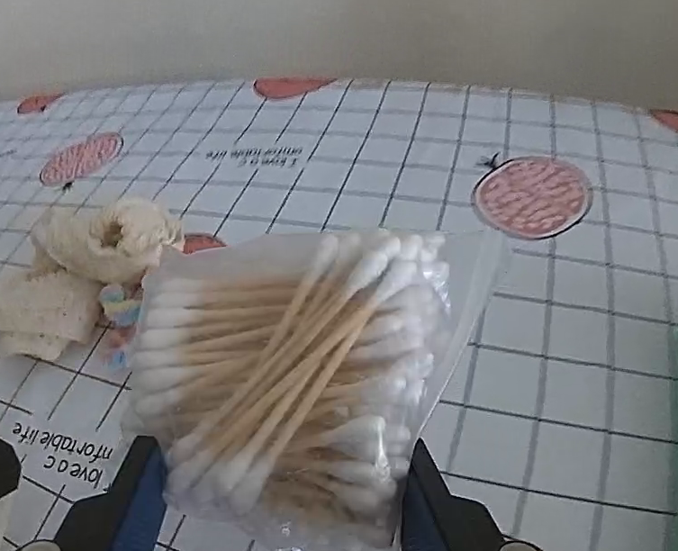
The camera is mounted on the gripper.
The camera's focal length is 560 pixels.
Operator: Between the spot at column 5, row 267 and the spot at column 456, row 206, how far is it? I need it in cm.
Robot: roughly 27.7 cm
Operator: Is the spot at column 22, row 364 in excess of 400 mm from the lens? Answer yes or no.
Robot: no
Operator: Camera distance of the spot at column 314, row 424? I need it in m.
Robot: The camera is 0.102 m from the spot at column 314, row 424.
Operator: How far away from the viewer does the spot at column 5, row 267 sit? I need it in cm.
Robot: 31.0 cm, roughly.
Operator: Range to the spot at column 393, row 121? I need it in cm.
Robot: Its depth is about 34.9 cm.
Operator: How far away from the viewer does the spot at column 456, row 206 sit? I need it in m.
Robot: It's roughly 0.285 m from the lens.
